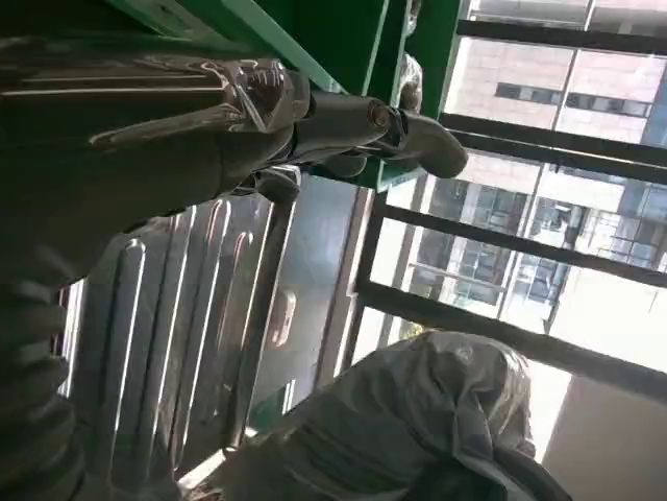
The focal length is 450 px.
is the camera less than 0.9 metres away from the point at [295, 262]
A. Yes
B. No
A

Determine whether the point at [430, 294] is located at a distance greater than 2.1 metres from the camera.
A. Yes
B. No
A

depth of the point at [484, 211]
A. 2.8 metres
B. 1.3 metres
A

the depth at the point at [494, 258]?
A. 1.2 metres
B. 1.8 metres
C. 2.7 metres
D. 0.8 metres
C

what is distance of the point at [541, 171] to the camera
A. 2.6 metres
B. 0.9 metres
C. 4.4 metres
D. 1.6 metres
A

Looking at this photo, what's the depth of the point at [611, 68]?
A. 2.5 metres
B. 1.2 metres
A

